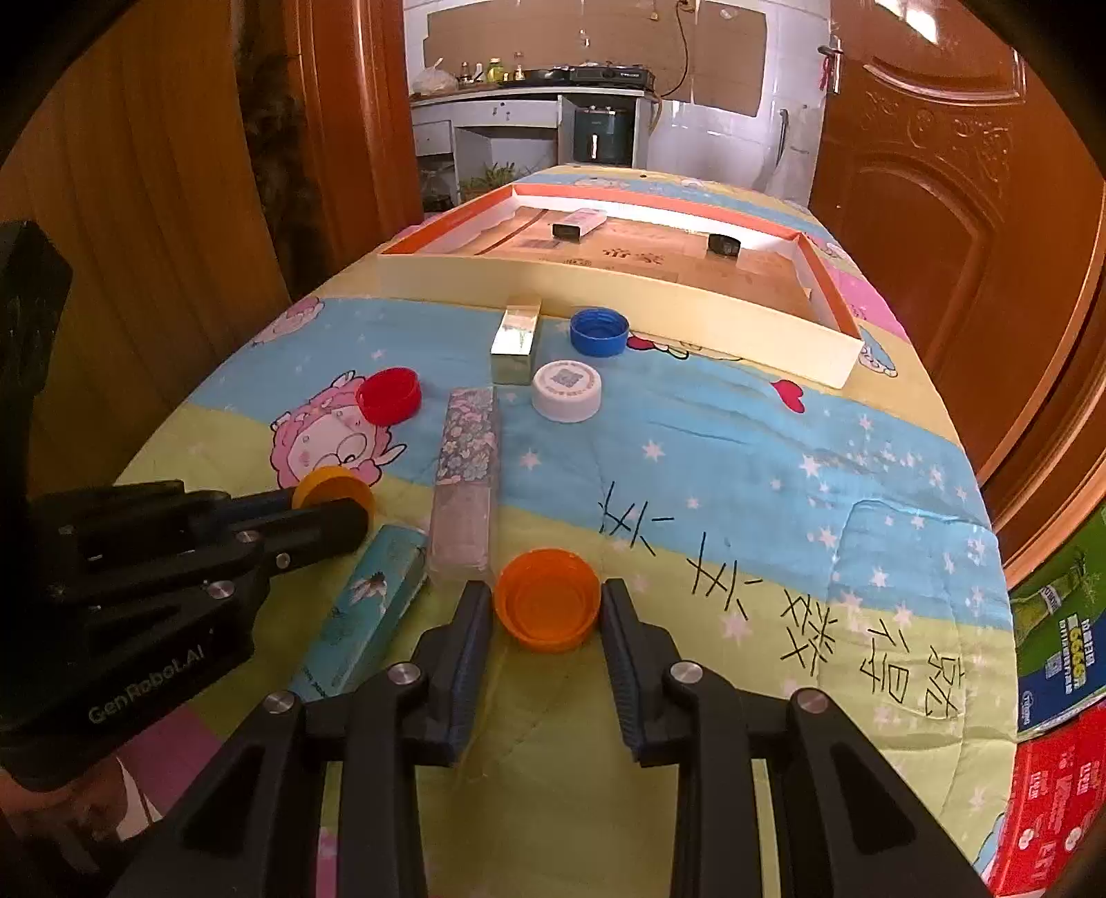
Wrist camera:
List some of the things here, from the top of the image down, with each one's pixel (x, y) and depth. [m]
1. blue bottle cap: [595, 332]; 0.215 m
2. gold box: [513, 346]; 0.189 m
3. white bottle cap: [565, 391]; 0.174 m
4. red bottle cap: [390, 396]; 0.183 m
5. teal box: [352, 642]; 0.110 m

